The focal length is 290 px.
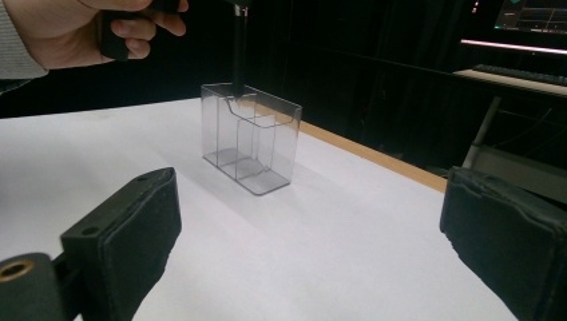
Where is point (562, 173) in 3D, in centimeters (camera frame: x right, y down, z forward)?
(127.7, 5.9, 132.2)

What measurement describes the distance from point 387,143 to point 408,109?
308mm

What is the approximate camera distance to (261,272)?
0.242 m

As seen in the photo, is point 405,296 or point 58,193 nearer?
point 405,296

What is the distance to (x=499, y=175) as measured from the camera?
1.474 metres

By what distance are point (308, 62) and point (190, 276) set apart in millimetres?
1583

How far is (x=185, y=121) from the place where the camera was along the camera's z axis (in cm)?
53.0

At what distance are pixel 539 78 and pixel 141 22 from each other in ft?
4.861

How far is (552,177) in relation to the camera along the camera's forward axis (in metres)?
1.332

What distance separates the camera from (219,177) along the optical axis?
1.217 feet

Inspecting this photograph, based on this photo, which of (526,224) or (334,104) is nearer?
(526,224)

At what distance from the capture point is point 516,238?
0.214 ft

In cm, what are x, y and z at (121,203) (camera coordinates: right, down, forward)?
(-3.8, 1.0, 6.8)

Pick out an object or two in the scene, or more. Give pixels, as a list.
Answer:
- clear plastic organizer [250,138]

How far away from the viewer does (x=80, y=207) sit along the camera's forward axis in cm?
28.4

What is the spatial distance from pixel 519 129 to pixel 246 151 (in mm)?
1753

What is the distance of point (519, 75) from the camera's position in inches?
47.81

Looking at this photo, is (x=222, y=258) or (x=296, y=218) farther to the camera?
(x=296, y=218)
